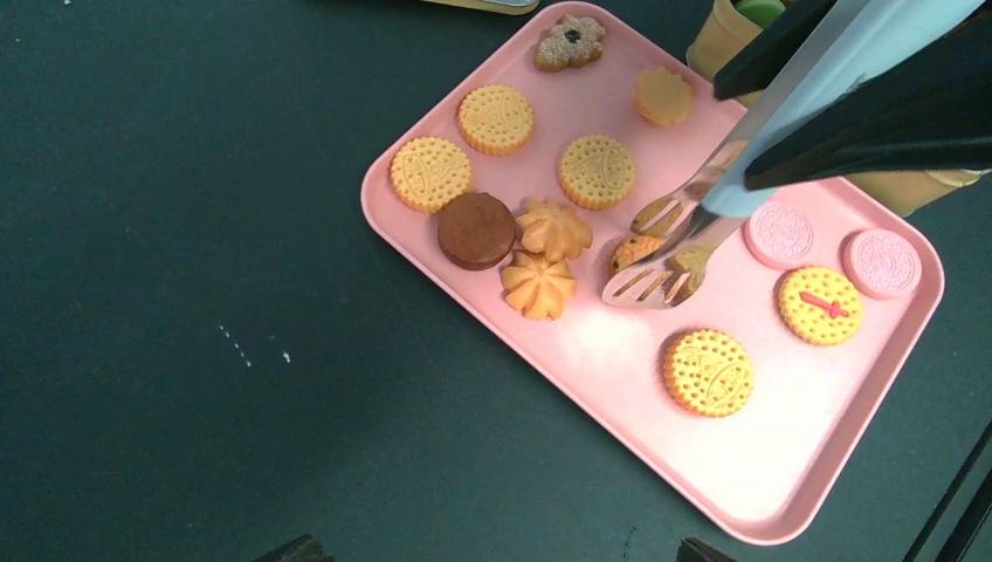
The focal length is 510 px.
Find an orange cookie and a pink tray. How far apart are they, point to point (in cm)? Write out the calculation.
Orange cookie: at (708, 368), depth: about 27.6 cm
Pink tray: at (752, 463), depth: about 27.2 cm
Difference in the image plane: about 5.6 cm
Depth difference = 27.6 - 27.2 = 0.4 cm
Total distance = sqrt(difference in the image plane^2 + depth difference^2) = sqrt(5.6^2 + 0.4^2) = 5.6 cm
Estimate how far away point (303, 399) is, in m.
0.272
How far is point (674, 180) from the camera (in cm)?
32.0
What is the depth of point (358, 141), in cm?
31.9
